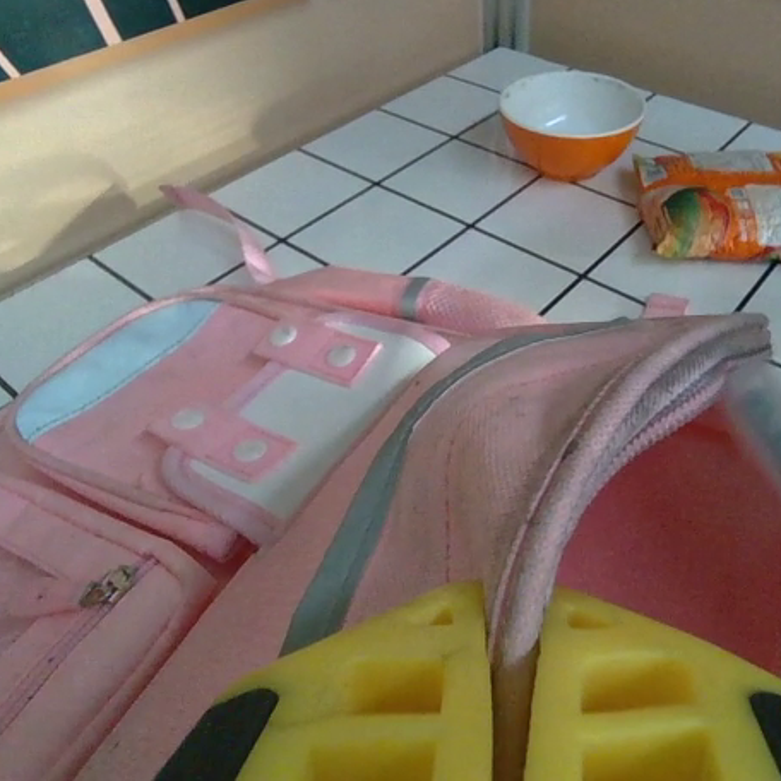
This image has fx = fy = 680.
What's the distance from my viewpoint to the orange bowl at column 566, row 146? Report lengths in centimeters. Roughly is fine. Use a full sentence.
From the viewpoint of this photo, the orange bowl at column 566, row 146 is 51 centimeters away.
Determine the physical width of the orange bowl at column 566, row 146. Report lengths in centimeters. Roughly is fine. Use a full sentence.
The orange bowl at column 566, row 146 is roughly 10 centimeters across.
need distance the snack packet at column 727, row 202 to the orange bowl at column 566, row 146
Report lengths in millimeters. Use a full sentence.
The distance separating the snack packet at column 727, row 202 and the orange bowl at column 566, row 146 is roughly 124 millimeters.
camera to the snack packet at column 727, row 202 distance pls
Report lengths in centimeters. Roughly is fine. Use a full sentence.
Along the camera's viewing axis, the snack packet at column 727, row 202 is 48 centimeters out.
